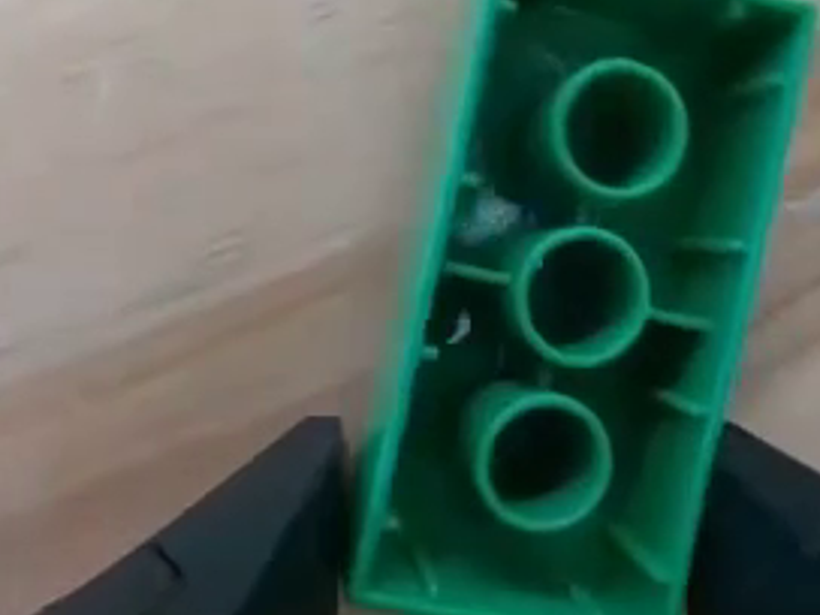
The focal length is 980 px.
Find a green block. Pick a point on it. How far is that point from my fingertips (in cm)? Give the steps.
Where the fingertips would meet: pixel (510, 453), depth ≈ 10.9 cm
Green block: pixel (622, 107), depth ≈ 9.8 cm
Forward = object depth - fingertip depth = 9.8 - 10.9 = -1.1 cm
Right of the fingertips ≈ 1.0 cm
Down from the fingertips ≈ -3.6 cm
Straight-line distance = √(forward² + right² + down²) = √((-1.1)² + 1.0² + (-3.6)²) = 3.9 cm
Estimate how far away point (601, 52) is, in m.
0.102
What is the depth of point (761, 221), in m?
0.094
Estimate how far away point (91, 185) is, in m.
0.108
